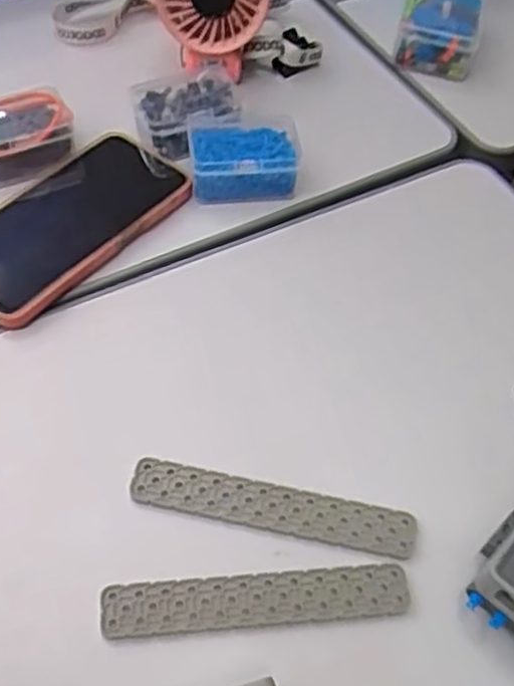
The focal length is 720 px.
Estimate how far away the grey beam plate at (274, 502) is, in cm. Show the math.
Edge pixels: (132, 477), (416, 538)
Actual size ≈ 15.3 cm
Size in pixels = √((416 - 132)² + (538 - 477)²) = 290 px
Distance from the camera = focal length · actual size / size in pixels = 720 · 15.3 / 290 = 38.0 cm
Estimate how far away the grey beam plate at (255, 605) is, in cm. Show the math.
Edge pixels: (100, 613), (408, 587)
Actual size ≈ 15.1 cm
Size in pixels = √((408 - 100)² + (613 - 587)²) = 309 px
Distance from the camera = focal length · actual size / size in pixels = 720 · 15.1 / 309 = 35.2 cm
